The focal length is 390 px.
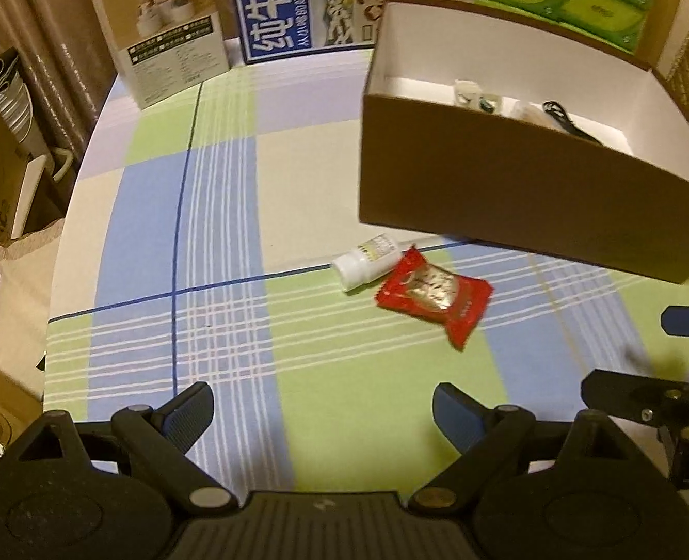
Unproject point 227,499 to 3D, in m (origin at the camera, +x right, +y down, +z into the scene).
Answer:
(-0.020, 0.039, 0.057)

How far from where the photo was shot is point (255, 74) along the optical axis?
1.423ft

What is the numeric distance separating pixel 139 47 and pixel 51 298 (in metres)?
0.293

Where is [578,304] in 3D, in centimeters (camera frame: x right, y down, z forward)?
(19.1, 1.8, 27.1)

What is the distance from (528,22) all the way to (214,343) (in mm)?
448

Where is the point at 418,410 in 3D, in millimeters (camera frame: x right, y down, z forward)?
(48, 82, 232)

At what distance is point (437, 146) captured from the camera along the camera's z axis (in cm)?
22.3

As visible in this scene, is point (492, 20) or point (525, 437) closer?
point (525, 437)

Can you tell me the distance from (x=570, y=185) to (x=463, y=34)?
249mm

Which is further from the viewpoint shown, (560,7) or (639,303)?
(560,7)

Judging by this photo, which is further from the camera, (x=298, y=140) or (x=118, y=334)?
(x=298, y=140)

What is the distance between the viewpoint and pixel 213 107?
15.60 inches

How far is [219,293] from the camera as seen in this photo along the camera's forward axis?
0.899 feet

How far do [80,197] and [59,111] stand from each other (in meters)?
1.176

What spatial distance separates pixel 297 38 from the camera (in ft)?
1.417

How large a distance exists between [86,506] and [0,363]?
2.468 feet

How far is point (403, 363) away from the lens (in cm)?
24.9

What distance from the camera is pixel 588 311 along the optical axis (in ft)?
0.877

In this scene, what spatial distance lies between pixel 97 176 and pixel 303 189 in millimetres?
233

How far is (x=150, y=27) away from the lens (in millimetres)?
324

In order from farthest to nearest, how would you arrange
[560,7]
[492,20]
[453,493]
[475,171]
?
1. [560,7]
2. [492,20]
3. [475,171]
4. [453,493]

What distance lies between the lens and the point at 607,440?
2.88 inches

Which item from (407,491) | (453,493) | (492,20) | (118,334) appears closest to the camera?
(453,493)
